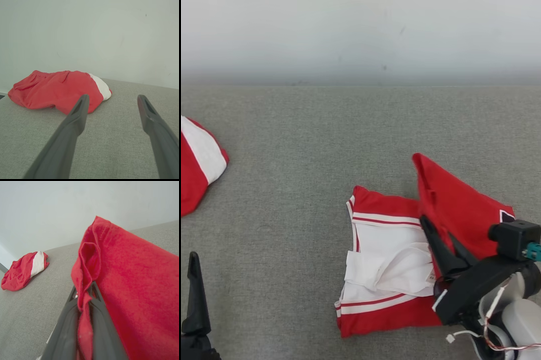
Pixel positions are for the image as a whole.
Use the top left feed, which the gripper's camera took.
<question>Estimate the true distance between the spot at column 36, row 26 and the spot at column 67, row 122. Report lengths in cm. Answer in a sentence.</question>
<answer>The distance separating the spot at column 36, row 26 and the spot at column 67, row 122 is roughly 68.4 centimetres.</answer>
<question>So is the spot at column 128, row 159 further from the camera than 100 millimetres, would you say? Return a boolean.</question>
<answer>true</answer>
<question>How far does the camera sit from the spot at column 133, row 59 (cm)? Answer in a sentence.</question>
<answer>The z-distance from the camera to the spot at column 133, row 59 is 57.9 centimetres.</answer>
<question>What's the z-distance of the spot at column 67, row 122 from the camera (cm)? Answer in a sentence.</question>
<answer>The spot at column 67, row 122 lies at roughly 8.0 centimetres from the camera.</answer>
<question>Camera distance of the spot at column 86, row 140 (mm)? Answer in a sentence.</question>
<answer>In this image, the depth of the spot at column 86, row 140 is roughly 218 millimetres.</answer>
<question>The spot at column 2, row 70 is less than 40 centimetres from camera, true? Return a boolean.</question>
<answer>false</answer>
